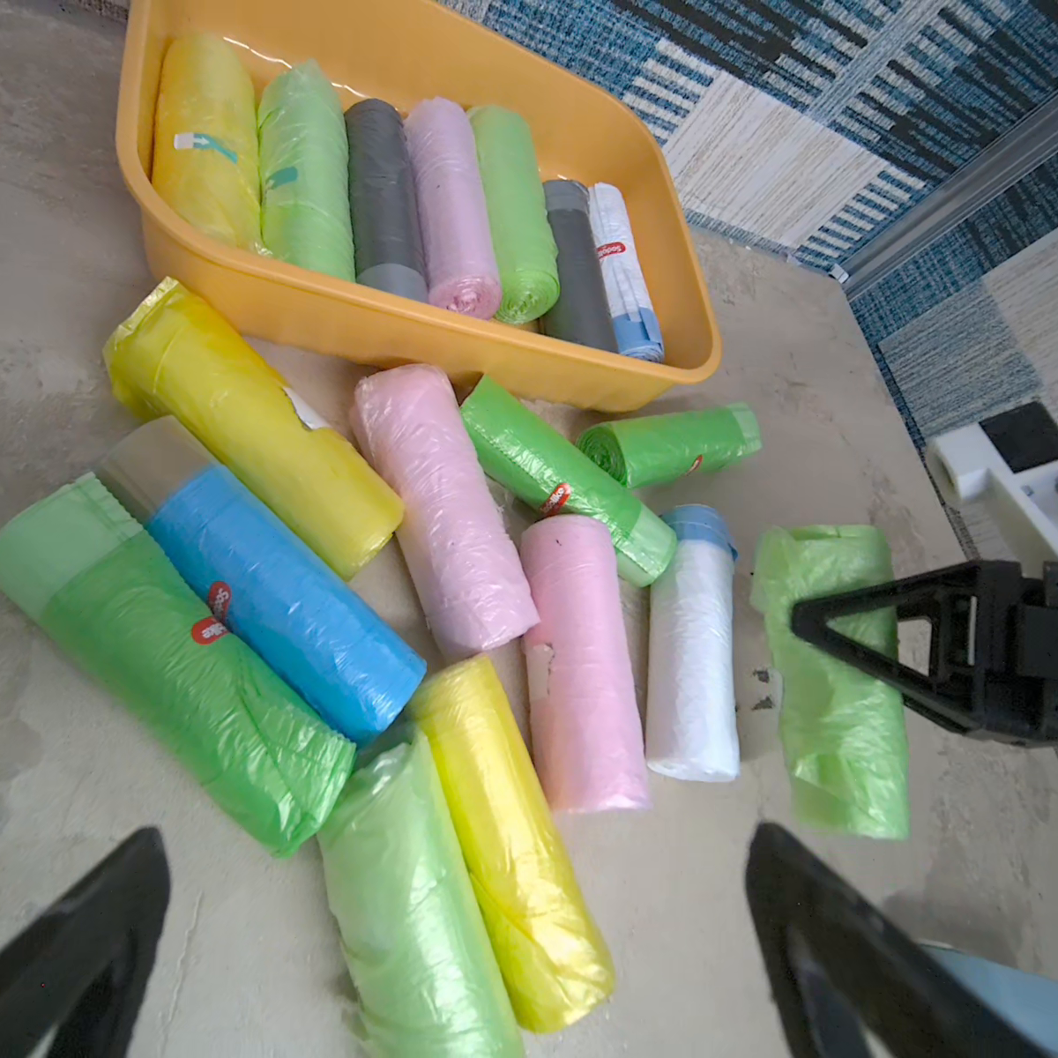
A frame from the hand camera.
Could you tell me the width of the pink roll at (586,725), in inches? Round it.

My estimate is 2 inches.

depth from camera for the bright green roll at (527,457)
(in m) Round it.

I'd estimate 0.32 metres.

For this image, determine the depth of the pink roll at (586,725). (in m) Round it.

Looks like 0.27 metres.

